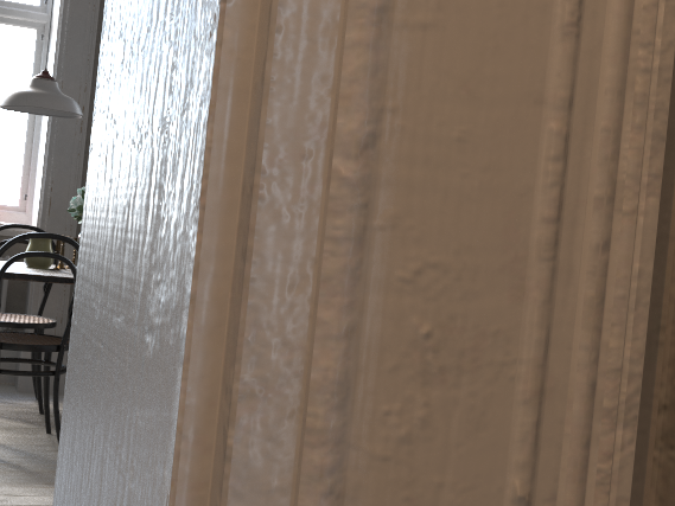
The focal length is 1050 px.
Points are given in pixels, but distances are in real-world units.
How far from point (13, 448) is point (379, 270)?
168 inches

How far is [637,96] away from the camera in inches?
19.0

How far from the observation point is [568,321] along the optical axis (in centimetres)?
48

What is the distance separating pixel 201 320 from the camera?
1.46 ft

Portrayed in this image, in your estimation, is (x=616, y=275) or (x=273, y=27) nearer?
(x=273, y=27)

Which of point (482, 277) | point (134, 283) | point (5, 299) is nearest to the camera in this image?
point (482, 277)

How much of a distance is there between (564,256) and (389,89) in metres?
0.11

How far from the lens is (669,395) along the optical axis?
0.54 m

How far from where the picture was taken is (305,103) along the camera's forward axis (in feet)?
1.43

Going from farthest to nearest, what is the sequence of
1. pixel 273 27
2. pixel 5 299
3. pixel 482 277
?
pixel 5 299 → pixel 482 277 → pixel 273 27

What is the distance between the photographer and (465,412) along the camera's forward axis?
464 mm

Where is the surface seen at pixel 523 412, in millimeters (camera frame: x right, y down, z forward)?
(83, 72, 472)

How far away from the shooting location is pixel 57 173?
5.77 meters

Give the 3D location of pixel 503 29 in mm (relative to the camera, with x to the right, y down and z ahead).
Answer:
(73, -99, 462)

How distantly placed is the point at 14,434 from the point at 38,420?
36cm

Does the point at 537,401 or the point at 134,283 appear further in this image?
the point at 134,283

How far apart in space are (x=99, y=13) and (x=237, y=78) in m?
5.68

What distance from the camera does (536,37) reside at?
468mm

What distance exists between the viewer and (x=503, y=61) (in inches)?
18.2

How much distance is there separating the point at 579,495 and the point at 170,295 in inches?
8.2

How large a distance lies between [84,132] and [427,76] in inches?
220

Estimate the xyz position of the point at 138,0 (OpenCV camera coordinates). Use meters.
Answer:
(-0.12, -0.16, 0.64)
